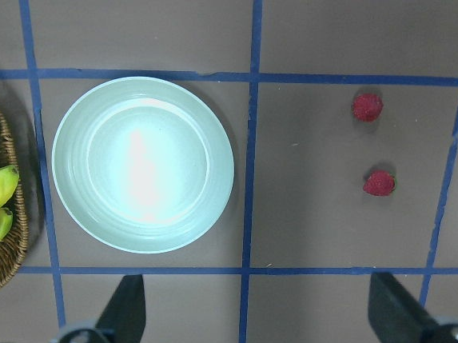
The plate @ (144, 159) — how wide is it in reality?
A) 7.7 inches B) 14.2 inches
A
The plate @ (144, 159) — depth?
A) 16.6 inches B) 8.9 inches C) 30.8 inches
A
